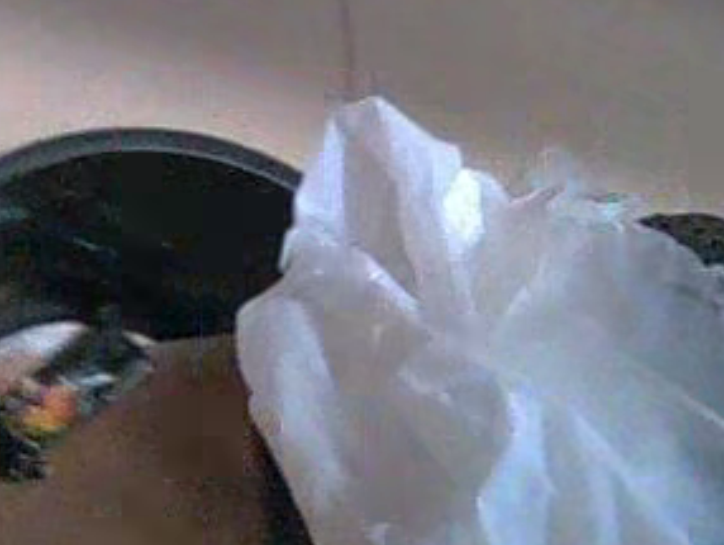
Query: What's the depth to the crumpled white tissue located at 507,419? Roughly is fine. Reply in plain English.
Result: 8 centimeters from the camera.
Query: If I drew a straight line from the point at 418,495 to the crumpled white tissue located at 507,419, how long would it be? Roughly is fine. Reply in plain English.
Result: Estimated: 1 centimeter.
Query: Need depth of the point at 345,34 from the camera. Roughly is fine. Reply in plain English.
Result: It's about 73 centimeters away.
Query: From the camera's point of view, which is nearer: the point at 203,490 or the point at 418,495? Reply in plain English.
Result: The point at 418,495 is closer.
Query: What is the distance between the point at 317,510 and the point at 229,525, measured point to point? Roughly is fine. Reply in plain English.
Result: Roughly 48 centimeters.
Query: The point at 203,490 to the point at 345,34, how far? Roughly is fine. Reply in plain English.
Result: They're about 34 centimeters apart.
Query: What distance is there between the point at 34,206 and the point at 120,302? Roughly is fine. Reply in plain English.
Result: My estimate is 14 centimeters.
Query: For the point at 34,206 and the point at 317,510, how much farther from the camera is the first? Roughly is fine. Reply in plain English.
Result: My estimate is 32 centimeters.
